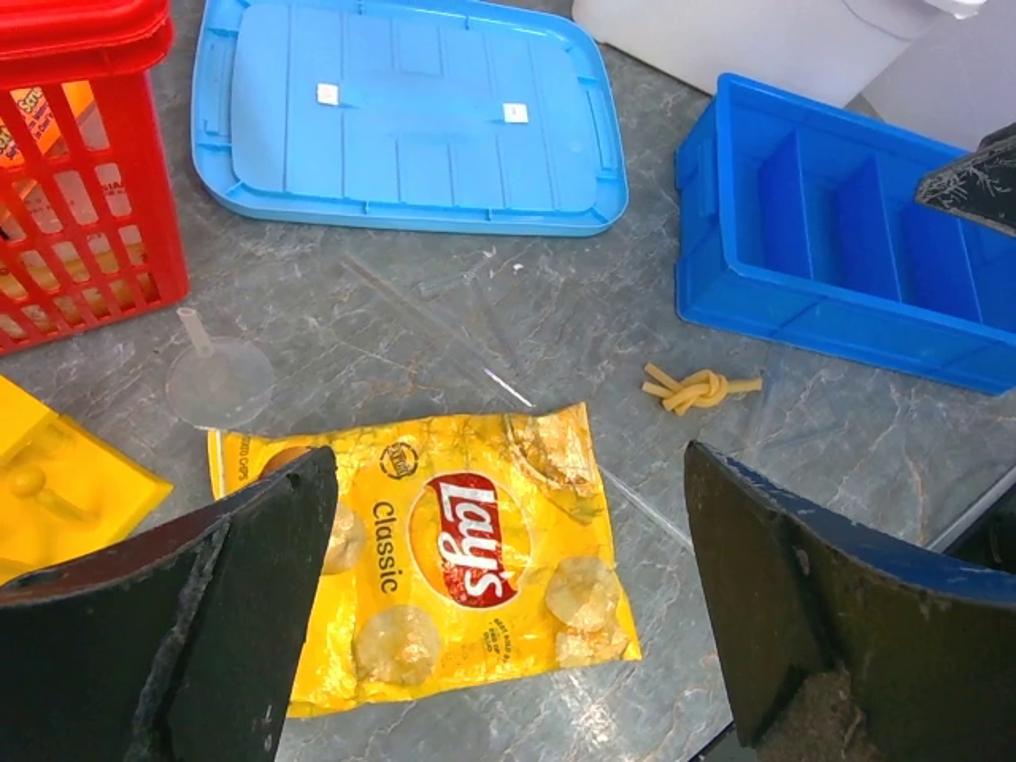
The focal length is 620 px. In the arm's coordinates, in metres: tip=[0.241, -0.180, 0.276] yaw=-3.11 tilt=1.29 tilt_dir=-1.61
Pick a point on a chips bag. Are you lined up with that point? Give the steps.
Chips bag: pixel (467, 575)
Spot straight below the gripper: (415, 580)
Gap right in the picture ≈ 0.031 m
Gap up in the picture ≈ 0.004 m
Picture right, in the arm's axes = (cos(yaw), sin(yaw)) = (cos(-3.11), sin(-3.11)) = (-1.000, -0.032)
Picture up, in the arm's axes = (-sin(yaw), cos(yaw)) = (0.032, -1.000)
Move = gap right * picture right + gap up * picture up = 0.031 * (-1.000, -0.032) + 0.004 * (0.032, -1.000) = (-0.031, -0.005) m
Goal = tip + move = (0.241, -0.180) + (-0.031, -0.005) = (0.210, -0.185) m
Length of the move = sqrt((-0.031)^2 + (-0.005)^2) = 0.031 m
Lined up (within 0.02 m)? 0.031 >= 0.02, so no
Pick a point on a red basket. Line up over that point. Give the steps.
Red basket: pixel (89, 237)
Spot straight below the gripper: (415, 580)
Gap right in the picture ≈ -0.180 m
Gap up in the picture ≈ 0.148 m
Picture right, in the arm's axes = (cos(yaw), sin(yaw)) = (cos(-3.11), sin(-3.11)) = (-1.000, -0.032)
Picture up, in the arm's axes = (-sin(yaw), cos(yaw)) = (0.032, -1.000)
Move = gap right * picture right + gap up * picture up = -0.180 * (-1.000, -0.032) + 0.148 * (0.032, -1.000) = (0.185, -0.142) m
Goal = tip + move = (0.241, -0.180) + (0.185, -0.142) = (0.426, -0.322) m
Length of the move = sqrt(0.185^2 + (-0.142)^2) = 0.233 m
Lined up to begin with (within 0.02 m)? 0.233 >= 0.02, so no
